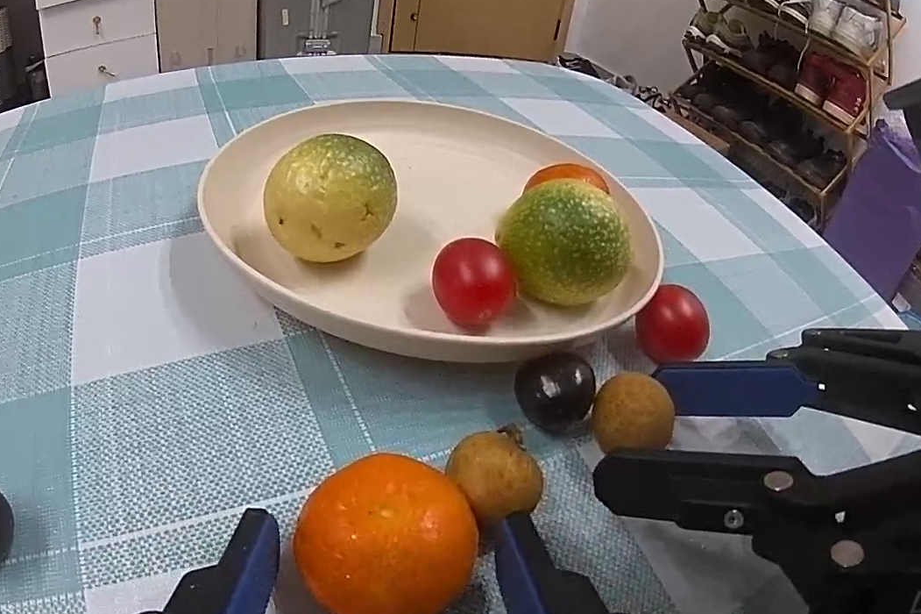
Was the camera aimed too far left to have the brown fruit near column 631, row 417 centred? yes
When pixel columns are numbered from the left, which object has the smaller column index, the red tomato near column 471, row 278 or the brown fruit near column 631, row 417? the red tomato
